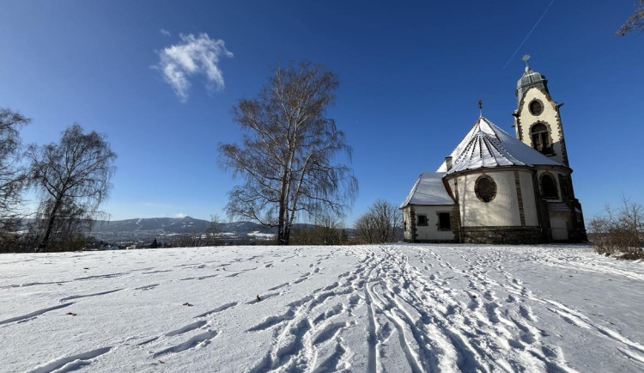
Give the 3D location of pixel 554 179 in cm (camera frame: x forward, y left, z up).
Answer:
(2045, -1752, 55)

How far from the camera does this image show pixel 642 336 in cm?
271

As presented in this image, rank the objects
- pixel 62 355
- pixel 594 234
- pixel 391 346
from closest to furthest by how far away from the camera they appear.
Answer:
1. pixel 62 355
2. pixel 391 346
3. pixel 594 234

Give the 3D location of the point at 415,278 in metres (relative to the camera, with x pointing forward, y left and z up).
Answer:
(5.48, -1.88, -1.85)

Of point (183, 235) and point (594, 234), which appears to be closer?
point (594, 234)

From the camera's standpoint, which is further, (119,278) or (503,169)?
(503,169)

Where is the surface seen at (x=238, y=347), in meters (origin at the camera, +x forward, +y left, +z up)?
(2.04, 0.63, -1.21)

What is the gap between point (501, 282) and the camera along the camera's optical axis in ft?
17.2

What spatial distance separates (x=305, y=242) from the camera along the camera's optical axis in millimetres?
25688

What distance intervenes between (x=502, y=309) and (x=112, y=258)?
8160 mm

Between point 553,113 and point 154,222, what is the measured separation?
259ft

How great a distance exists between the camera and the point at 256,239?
1989 cm

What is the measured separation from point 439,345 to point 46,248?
65.1 feet

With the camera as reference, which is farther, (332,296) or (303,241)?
(303,241)

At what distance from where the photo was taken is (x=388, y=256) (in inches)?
352

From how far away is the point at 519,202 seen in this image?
1742 centimetres

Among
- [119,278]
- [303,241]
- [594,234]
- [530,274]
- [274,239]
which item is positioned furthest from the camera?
[303,241]

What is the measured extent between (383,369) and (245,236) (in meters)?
20.3

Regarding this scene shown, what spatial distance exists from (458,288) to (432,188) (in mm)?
17730

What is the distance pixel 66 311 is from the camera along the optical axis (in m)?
2.62

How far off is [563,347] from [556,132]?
1150 inches

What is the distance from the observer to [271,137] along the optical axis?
14484 millimetres

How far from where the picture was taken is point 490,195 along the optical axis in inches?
709
